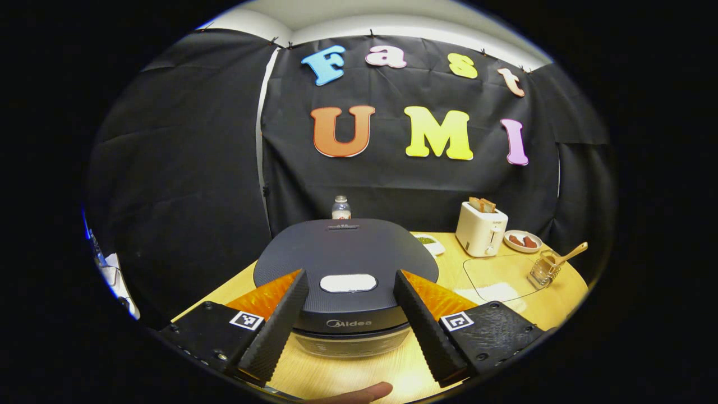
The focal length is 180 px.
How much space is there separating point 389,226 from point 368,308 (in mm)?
167

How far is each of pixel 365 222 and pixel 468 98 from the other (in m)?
0.912

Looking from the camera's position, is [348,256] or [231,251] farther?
[231,251]

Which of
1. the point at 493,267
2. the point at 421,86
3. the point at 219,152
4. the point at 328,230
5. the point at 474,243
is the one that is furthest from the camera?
the point at 421,86

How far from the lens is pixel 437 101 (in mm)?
663

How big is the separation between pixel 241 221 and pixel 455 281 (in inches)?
34.74

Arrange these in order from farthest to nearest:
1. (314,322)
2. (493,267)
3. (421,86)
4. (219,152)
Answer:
(421,86)
(219,152)
(493,267)
(314,322)

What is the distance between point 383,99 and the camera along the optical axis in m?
0.701

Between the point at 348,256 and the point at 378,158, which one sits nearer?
the point at 348,256

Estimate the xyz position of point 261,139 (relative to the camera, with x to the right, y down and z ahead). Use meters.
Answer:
(-0.517, -0.392, 0.802)

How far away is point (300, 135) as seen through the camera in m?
0.781

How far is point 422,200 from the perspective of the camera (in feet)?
2.536

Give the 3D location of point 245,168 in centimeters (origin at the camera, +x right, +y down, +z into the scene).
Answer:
(-53.3, -19.1, 72.1)

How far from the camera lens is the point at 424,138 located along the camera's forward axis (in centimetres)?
71.9

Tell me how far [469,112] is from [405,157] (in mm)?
455

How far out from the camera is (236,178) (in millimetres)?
683

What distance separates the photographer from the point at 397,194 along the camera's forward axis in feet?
2.578

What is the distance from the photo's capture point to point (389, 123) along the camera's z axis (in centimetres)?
72.9

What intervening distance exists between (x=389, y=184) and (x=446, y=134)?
0.390 meters

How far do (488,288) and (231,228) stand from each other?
0.977 meters

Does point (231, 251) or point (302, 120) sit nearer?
point (231, 251)

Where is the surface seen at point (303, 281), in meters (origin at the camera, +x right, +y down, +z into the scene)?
(-0.046, 0.075, 0.134)

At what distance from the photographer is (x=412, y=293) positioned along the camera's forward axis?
107mm
